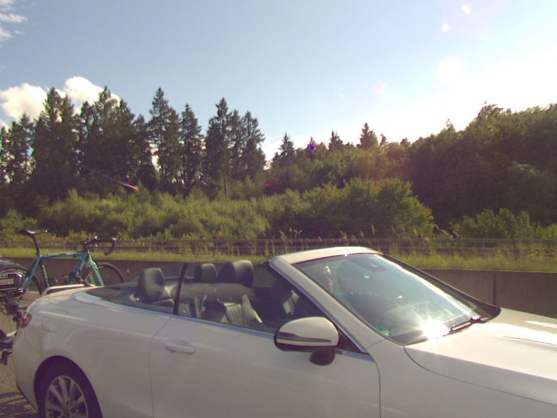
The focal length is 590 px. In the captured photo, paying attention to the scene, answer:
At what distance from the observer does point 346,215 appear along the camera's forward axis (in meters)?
37.6

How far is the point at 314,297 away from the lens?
14.6ft

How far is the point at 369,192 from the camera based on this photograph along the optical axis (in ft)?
122

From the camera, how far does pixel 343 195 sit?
127ft

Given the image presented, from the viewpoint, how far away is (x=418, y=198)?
38.6 m

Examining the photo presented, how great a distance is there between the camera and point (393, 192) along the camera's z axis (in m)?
37.2

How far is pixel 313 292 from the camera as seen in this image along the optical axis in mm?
4529

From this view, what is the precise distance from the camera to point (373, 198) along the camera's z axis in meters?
38.0

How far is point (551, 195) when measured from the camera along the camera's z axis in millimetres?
84044
